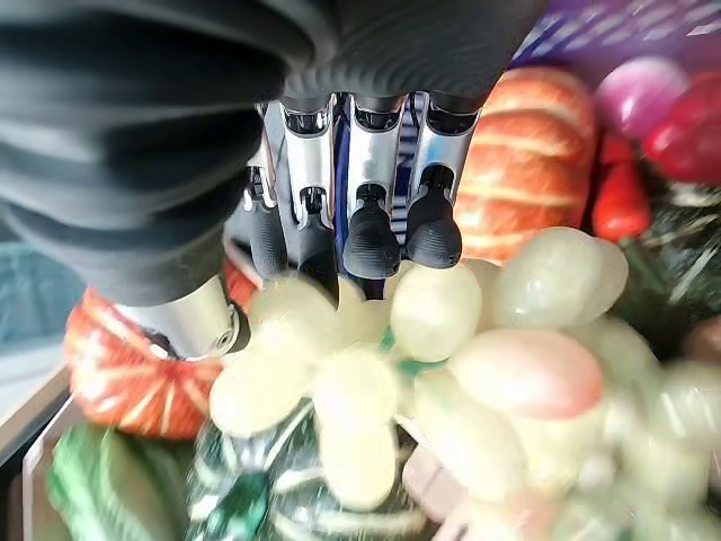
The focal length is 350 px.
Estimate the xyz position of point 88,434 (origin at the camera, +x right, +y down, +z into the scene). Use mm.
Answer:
(-251, 147, 351)

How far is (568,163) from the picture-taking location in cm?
28.1

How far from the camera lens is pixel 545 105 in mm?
293

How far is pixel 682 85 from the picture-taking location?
0.848 feet

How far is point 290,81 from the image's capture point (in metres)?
0.07

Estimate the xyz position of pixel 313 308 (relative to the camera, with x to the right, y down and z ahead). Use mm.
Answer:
(-8, 6, 102)

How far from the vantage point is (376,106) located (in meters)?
0.10

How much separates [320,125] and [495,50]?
5.3 centimetres

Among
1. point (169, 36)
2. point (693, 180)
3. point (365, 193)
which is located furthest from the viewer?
point (693, 180)

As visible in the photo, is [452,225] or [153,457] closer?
[452,225]

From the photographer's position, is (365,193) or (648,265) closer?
(365,193)

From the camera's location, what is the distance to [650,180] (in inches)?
11.62

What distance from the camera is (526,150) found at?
0.939ft

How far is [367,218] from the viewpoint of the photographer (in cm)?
11.8

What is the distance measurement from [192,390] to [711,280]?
1.492ft

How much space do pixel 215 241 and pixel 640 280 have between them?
0.36 meters

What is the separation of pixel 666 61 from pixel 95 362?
540 mm
